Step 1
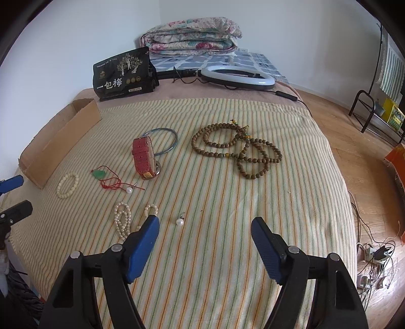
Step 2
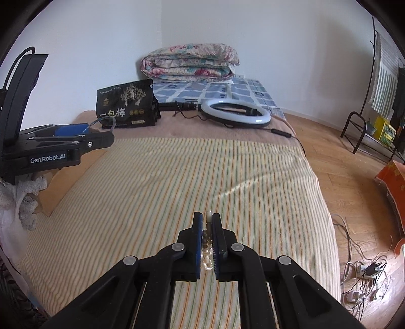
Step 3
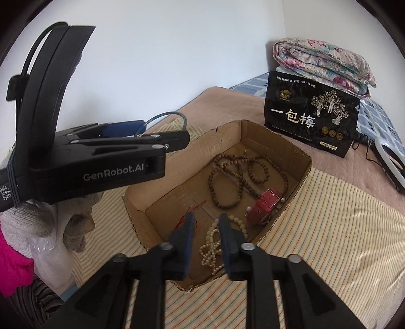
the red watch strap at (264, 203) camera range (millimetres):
174
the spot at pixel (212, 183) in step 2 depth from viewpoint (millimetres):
293
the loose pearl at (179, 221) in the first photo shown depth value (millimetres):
166
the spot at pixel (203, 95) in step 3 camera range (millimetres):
536
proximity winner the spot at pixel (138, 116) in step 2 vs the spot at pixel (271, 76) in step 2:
spot at pixel (138, 116) in step 2
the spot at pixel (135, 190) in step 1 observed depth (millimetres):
201
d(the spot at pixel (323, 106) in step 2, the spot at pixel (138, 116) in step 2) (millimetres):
1894
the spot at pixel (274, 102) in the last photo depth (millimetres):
313
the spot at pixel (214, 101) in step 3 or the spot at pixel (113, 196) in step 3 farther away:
spot at pixel (214, 101) in step 3
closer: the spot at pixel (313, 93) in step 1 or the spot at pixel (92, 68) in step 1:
spot at pixel (92, 68) in step 1
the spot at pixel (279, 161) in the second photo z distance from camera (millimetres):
338
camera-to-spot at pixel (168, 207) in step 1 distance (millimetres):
184
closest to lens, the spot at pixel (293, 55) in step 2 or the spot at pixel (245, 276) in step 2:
spot at pixel (245, 276) in step 2
